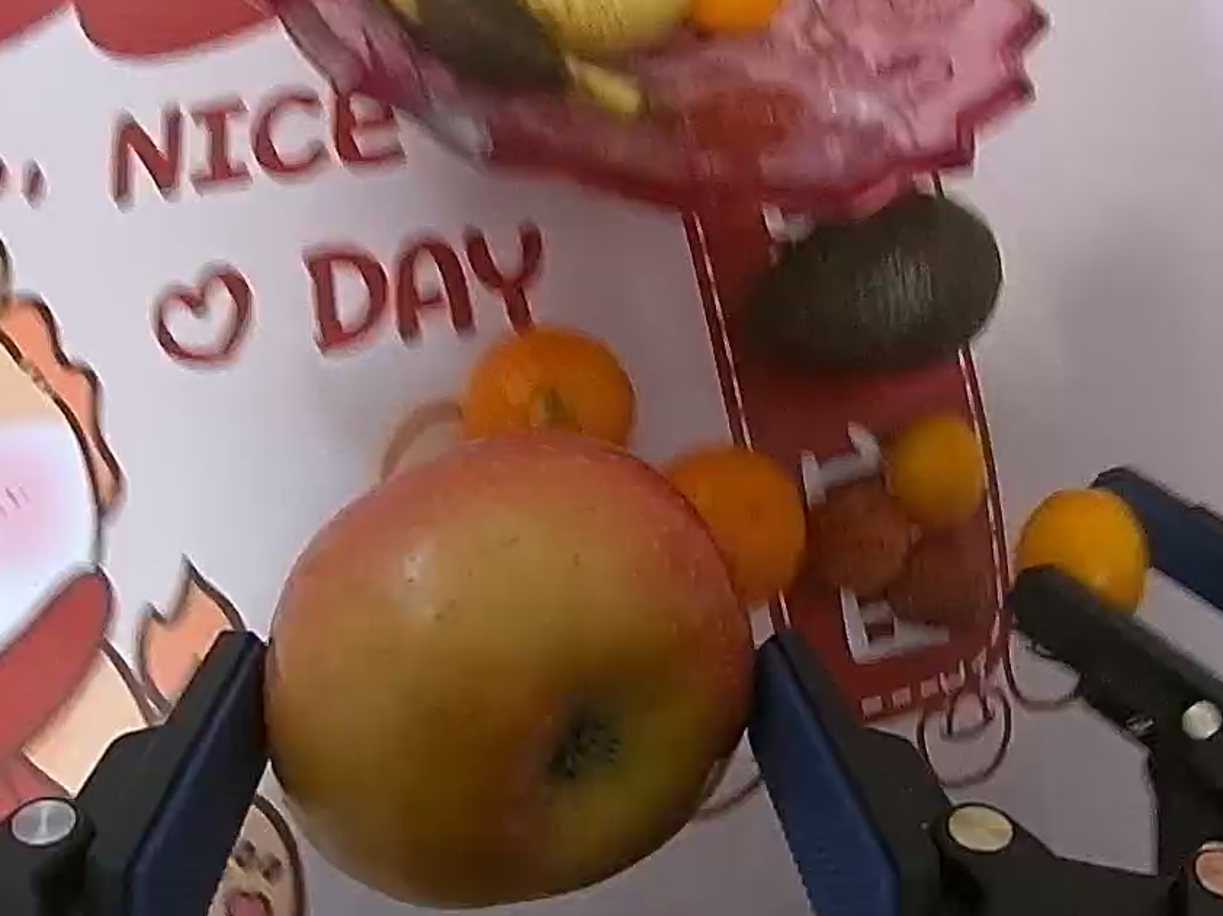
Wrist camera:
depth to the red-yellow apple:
0.090 metres
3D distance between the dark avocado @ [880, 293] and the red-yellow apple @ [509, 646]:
0.180 metres
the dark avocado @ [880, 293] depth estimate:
0.226 metres
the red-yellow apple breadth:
0.058 metres
